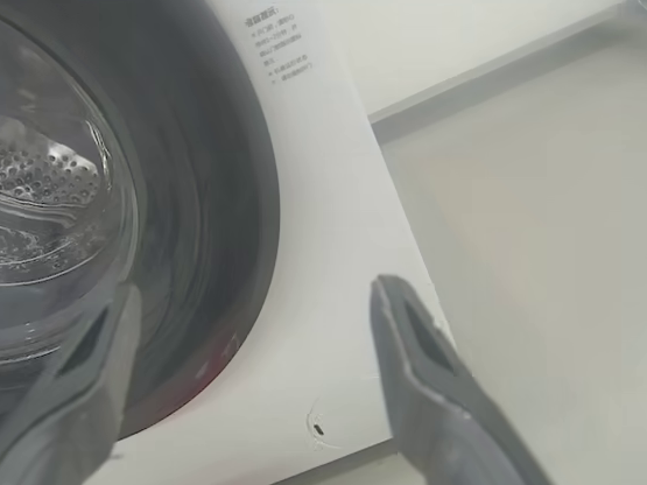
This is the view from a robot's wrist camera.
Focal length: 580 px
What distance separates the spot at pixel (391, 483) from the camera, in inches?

~22.9 in

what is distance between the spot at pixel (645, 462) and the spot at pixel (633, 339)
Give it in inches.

~4.8 in

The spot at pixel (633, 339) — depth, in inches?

~22.8 in

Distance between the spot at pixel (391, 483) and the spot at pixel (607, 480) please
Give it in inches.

~7.5 in

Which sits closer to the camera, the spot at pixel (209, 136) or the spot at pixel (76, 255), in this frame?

the spot at pixel (209, 136)

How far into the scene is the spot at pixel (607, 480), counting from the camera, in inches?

~20.0 in

